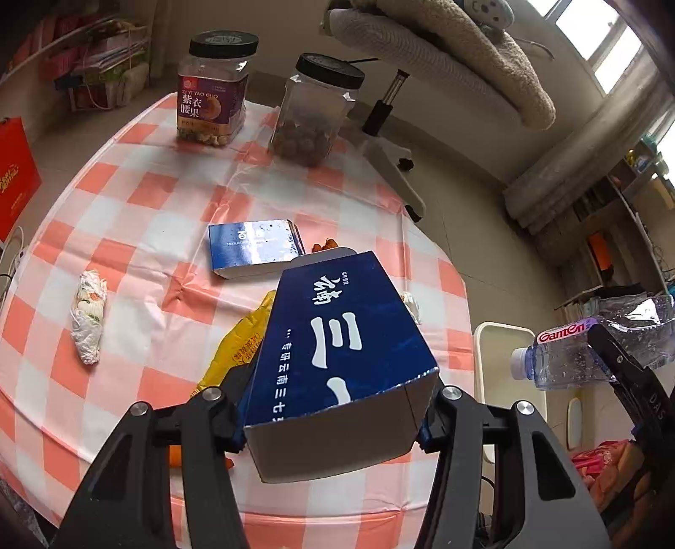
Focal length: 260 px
From the viewpoint of this photo, the point at <239, 414> is 7.2 cm away.
Of the point at <423, 312> and the point at <260, 233>, the one nearer the lens is the point at <260, 233>.
Looking at the point at <286, 435> and the point at <219, 354>, the camera sits closer to the point at <286, 435>.
In the depth comparison of the point at <307, 227> and the point at <430, 155>, the closer one is the point at <307, 227>.
The straight-line distance between the point at <260, 233> and the point at <430, 155> is 123.7 cm.
A string stretched from the point at <219, 354> to the point at <307, 227> would measure 18.3 cm.
